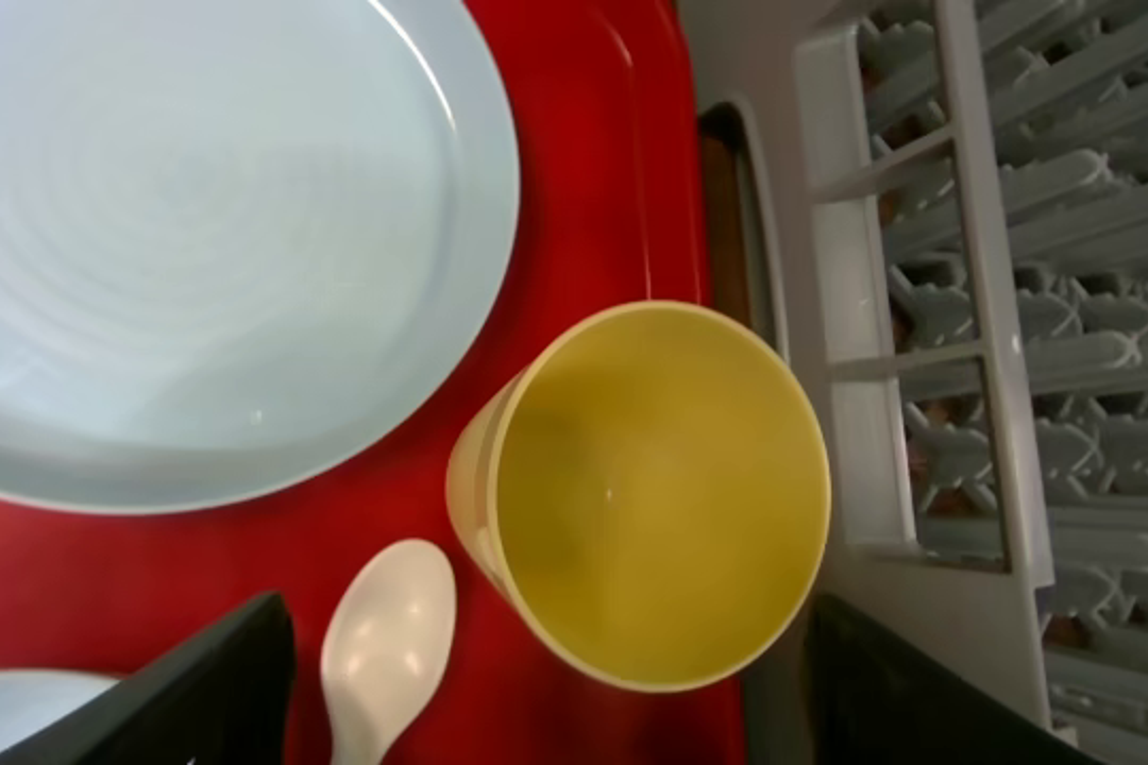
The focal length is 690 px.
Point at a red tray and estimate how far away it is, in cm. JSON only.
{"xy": [11, 585], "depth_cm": 16.3}
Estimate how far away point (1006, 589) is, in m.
0.149
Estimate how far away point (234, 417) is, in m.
0.181
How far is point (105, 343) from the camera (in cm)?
17.4
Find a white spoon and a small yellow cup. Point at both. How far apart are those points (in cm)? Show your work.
White spoon: pixel (390, 634), depth ≈ 18.3 cm
Small yellow cup: pixel (640, 485), depth ≈ 19.6 cm
Offset across the image ≈ 7.8 cm
Depth offset = 19.6 - 18.3 = 1.3 cm
Total distance = √(offset across the image² + depth offset²) = √(7.8² + 1.3²) = 7.9 cm
